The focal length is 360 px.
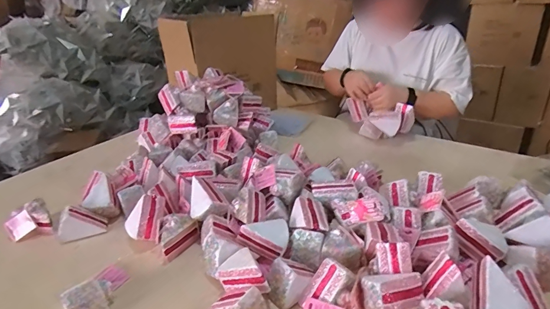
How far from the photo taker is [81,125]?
253.1cm

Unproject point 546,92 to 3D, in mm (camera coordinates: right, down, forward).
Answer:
(1663, -381, 2176)

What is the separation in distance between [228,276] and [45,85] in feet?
7.738

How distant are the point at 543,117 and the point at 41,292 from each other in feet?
8.683

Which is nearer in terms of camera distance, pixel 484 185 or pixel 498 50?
pixel 484 185

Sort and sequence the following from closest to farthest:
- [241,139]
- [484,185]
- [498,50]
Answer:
[484,185]
[241,139]
[498,50]

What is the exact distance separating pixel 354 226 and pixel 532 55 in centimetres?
221.3

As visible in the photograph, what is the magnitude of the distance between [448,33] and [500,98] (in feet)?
4.647

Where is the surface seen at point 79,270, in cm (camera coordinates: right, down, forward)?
(-39.9, 23.8, 72.6)

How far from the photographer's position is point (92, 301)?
1.872 feet

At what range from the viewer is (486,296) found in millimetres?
509

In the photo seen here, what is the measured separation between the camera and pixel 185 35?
1286mm

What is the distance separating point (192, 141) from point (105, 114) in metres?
1.840

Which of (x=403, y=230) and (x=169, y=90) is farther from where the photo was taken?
(x=169, y=90)

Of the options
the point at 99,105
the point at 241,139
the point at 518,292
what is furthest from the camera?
the point at 99,105

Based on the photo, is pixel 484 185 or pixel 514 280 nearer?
pixel 514 280

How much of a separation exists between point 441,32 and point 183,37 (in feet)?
2.952

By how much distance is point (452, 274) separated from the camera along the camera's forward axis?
1.716ft

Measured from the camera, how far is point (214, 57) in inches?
53.10

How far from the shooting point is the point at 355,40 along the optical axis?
4.366ft

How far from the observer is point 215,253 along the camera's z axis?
620 mm

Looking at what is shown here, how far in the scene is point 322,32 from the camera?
2713mm

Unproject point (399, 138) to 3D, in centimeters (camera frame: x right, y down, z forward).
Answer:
(41.3, -5.4, 118.2)
